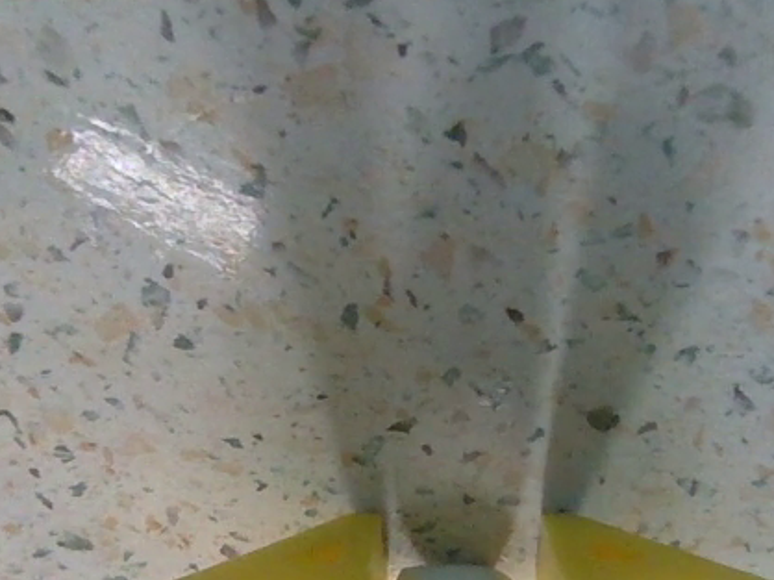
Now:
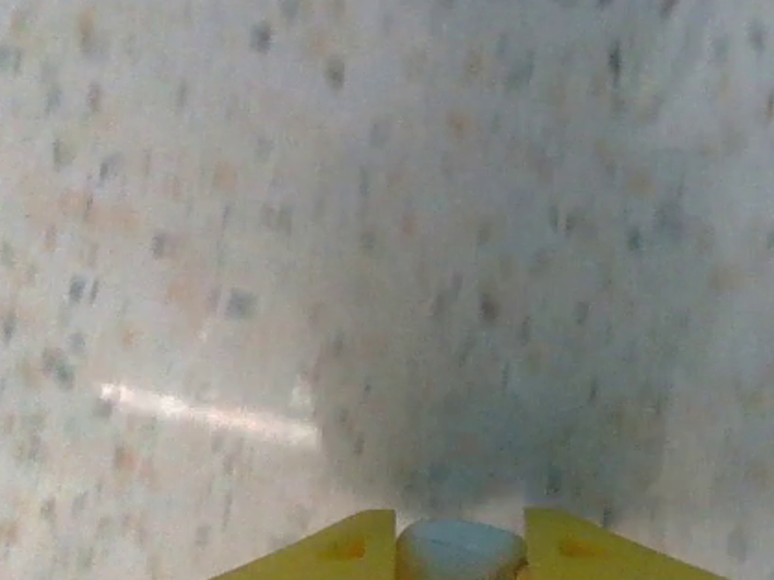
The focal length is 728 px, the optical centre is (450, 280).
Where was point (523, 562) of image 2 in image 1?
on the gripper
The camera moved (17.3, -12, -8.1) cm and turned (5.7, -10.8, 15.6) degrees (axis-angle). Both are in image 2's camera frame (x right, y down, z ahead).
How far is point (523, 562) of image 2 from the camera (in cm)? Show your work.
Same point in image 1: it moves with the camera, so can't triangulate
Estimated depth: about 8.4 cm
